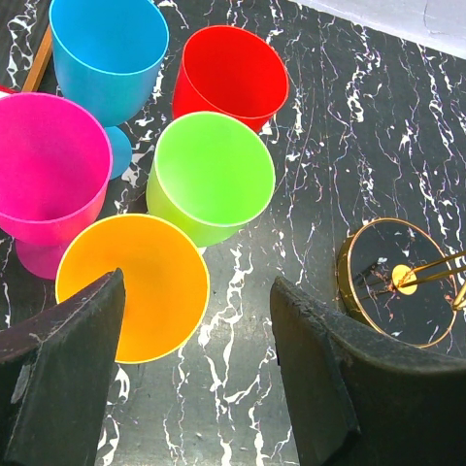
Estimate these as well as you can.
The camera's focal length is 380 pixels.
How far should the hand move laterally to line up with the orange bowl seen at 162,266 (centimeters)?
Left 2.4 centimetres
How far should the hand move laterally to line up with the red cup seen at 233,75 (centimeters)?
Right 2.9 centimetres
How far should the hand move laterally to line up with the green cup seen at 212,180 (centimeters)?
Right 1.0 centimetres
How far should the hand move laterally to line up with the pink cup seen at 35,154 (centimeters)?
Left 11.5 centimetres
